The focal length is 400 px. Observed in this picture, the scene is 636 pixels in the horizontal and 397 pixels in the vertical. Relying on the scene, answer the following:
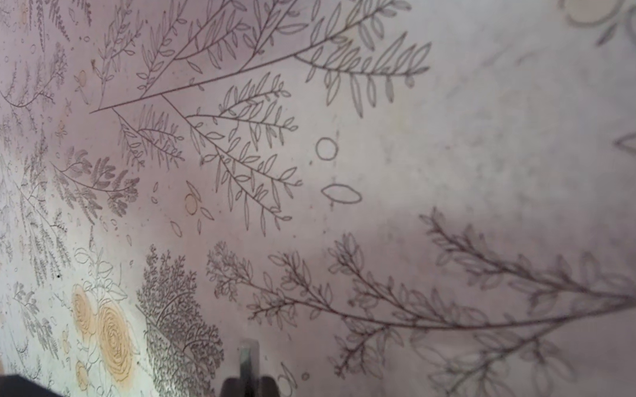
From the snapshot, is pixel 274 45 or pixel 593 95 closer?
pixel 593 95

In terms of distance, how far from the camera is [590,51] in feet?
0.233

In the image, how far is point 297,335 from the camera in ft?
0.376

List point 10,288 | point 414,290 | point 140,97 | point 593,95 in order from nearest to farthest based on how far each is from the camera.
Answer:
point 593,95
point 414,290
point 140,97
point 10,288

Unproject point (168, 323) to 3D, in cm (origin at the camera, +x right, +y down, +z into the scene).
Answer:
(-6.1, 4.8, 15.5)

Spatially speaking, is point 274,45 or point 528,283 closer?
point 528,283

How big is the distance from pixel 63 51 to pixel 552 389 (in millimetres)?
244

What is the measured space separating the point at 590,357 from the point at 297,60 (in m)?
0.083

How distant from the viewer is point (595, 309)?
7.5 cm

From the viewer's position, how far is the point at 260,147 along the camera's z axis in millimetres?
116

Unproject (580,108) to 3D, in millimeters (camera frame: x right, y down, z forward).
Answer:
(42, -14, 73)

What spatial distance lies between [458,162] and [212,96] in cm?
7.9

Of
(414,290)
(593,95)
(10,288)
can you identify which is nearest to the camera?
(593,95)

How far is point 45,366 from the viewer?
10.32 inches

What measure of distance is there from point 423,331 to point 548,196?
0.118 feet

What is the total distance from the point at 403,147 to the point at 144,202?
11.6cm

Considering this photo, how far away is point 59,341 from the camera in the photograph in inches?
9.45

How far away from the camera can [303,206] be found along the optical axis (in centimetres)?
10.8

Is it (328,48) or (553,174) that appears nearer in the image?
(553,174)

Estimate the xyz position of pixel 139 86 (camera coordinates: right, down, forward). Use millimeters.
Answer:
(-75, -44, 153)

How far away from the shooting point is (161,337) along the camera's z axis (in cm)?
16.1

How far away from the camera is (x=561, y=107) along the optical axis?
74mm

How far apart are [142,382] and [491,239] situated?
0.531 feet
